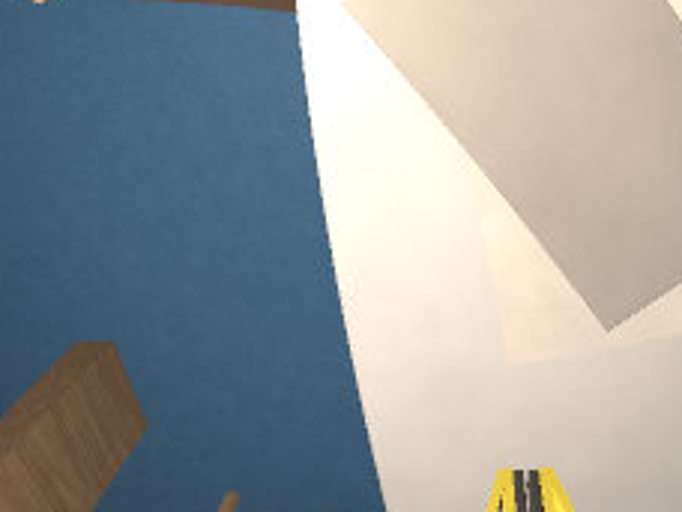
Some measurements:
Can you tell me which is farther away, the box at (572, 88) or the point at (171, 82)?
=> the point at (171, 82)
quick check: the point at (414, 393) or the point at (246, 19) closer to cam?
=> the point at (414, 393)
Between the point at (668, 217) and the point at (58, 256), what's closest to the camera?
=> the point at (668, 217)
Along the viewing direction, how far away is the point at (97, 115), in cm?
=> 127.5 cm
